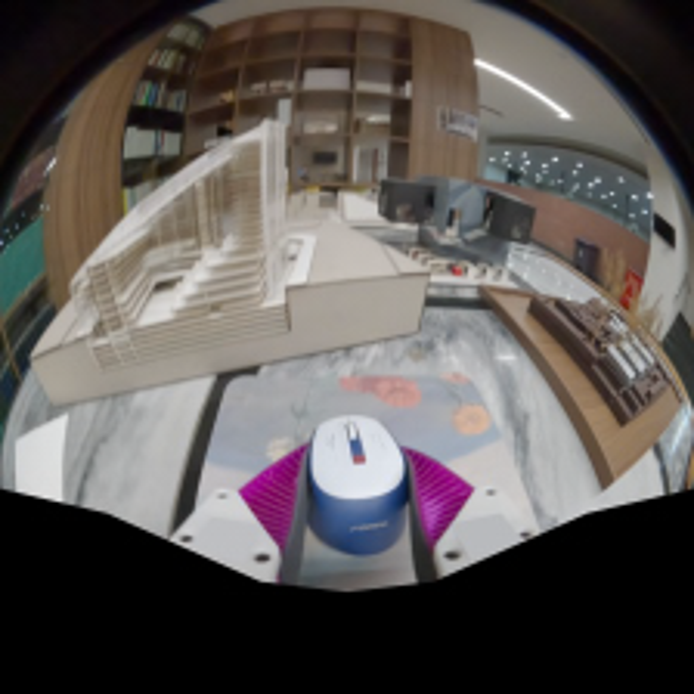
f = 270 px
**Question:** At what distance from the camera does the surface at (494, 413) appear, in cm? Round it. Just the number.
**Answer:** 24

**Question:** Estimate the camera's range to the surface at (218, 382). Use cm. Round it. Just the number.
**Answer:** 26

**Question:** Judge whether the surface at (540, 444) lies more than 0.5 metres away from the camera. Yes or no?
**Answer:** no

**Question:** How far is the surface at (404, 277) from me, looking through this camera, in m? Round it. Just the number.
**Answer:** 0.29

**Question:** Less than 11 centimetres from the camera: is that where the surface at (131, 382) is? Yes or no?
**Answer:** no

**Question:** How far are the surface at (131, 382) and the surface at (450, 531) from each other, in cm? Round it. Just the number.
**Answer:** 32

